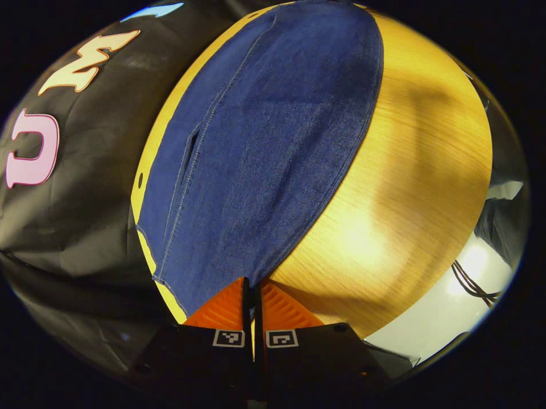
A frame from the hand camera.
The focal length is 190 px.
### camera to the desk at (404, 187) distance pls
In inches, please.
About 3.0 in from the camera.

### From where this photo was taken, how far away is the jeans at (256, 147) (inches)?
Around 5.2 in.

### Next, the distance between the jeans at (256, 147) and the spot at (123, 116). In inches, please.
roughly 21.6 in

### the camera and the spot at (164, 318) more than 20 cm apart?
yes

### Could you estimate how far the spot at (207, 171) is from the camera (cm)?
I'd estimate 16.8 cm.

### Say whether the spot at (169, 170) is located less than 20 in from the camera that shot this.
yes

